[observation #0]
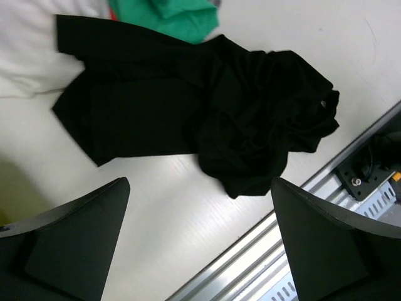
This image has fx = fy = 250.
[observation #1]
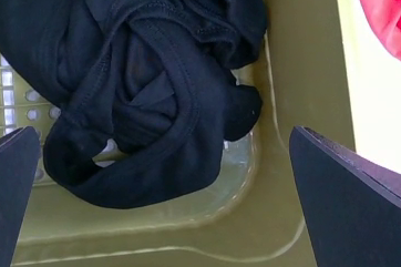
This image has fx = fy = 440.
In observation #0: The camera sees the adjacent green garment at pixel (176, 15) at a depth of 304 millimeters.
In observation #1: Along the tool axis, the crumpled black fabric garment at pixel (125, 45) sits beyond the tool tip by 120 millimeters.
